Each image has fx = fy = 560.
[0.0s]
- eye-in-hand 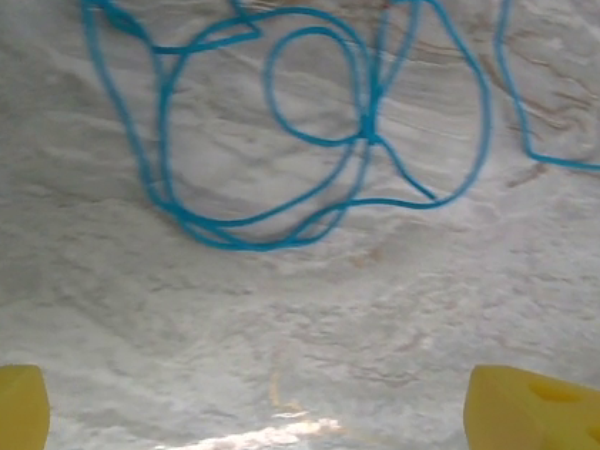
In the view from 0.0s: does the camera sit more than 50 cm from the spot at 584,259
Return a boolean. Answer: False
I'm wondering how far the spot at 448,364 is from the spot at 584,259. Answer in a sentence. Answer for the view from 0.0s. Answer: It comes to 7.9 cm.
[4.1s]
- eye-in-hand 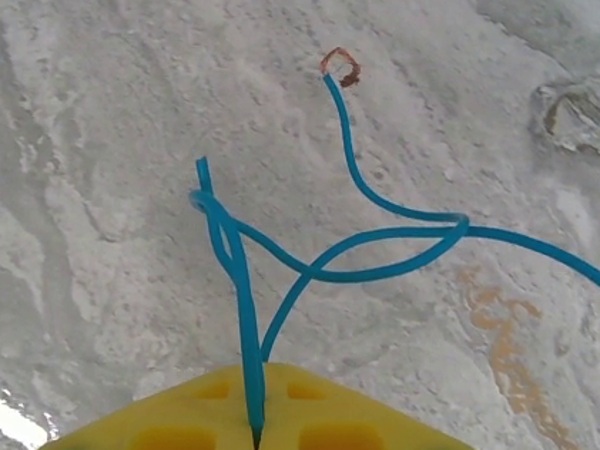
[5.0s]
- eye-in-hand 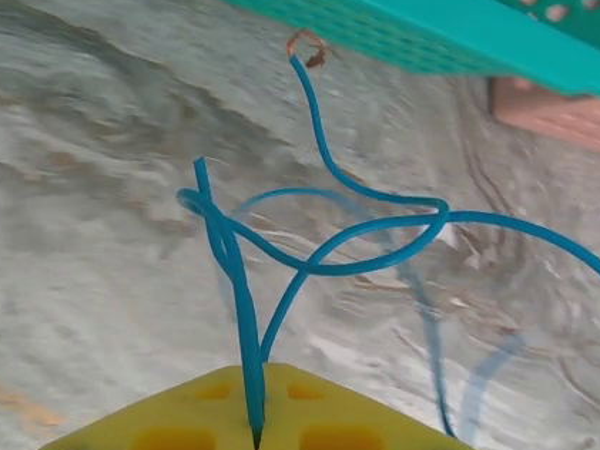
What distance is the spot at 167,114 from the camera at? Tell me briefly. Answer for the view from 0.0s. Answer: Approximately 15.9 cm.
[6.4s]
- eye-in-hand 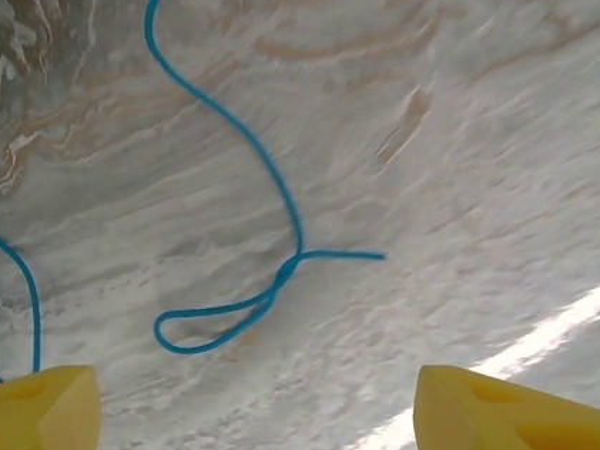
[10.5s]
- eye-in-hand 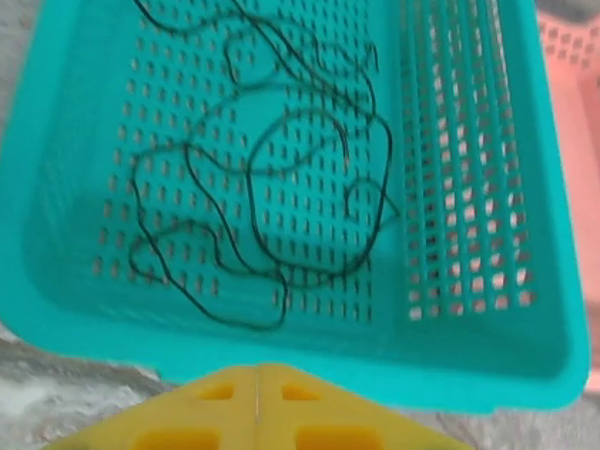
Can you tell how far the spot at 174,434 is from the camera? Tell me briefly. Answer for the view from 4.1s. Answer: Close to 7.3 cm.
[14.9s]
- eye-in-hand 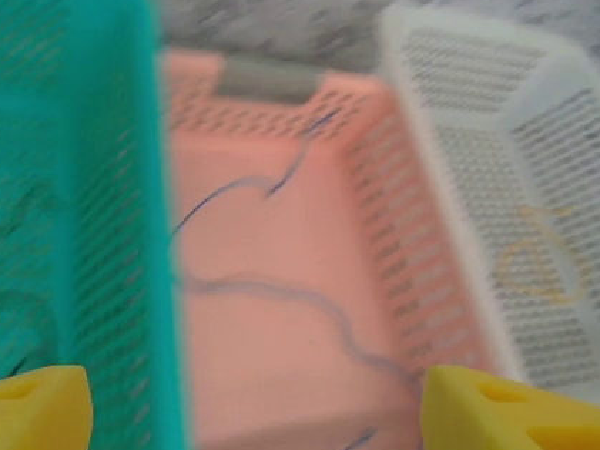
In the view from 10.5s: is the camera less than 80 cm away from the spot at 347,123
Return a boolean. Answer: True
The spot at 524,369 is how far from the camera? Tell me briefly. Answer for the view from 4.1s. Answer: About 16.9 cm.
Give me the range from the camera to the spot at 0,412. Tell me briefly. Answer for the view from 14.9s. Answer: Depth: 7.2 cm.
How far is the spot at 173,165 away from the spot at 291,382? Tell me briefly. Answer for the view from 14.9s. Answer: 17.2 cm
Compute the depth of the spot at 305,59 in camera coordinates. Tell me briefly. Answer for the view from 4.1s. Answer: 15.7 cm, roughly.
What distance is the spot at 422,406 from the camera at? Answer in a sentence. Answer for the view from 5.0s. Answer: It's about 26.8 cm away.
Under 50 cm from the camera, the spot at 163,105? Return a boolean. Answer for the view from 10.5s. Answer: True
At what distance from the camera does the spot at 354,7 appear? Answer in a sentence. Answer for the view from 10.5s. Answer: It's about 41.9 cm away.
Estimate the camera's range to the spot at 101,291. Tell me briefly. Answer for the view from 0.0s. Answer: Roughly 15.2 cm from the viewpoint.
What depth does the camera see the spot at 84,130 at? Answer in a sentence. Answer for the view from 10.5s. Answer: It's about 27.2 cm away.
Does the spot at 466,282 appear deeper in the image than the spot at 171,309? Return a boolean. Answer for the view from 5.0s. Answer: True
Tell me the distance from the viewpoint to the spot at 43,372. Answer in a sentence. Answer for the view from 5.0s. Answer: I'd estimate 18.9 cm.
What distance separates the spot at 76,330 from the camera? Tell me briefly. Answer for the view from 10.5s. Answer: 16.7 cm or so.
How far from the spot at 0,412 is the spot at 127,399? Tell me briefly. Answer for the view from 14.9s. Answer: Around 19.5 cm.
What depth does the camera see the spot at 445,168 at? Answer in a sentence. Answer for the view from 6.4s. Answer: I'd say 16.6 cm.
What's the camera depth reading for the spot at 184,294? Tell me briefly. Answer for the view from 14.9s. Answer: Estimated at 36.6 cm.
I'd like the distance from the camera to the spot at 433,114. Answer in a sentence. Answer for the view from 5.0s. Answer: That's 27.5 cm.
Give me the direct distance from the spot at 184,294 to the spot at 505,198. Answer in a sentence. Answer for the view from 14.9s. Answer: I get 34.7 cm.
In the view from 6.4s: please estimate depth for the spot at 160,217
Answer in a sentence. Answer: The spot at 160,217 sits about 16.5 cm away.
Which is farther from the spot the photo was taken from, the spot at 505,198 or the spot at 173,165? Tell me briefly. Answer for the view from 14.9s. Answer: the spot at 505,198
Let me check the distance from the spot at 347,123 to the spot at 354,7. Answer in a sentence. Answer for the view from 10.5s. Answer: It comes to 10.5 cm.
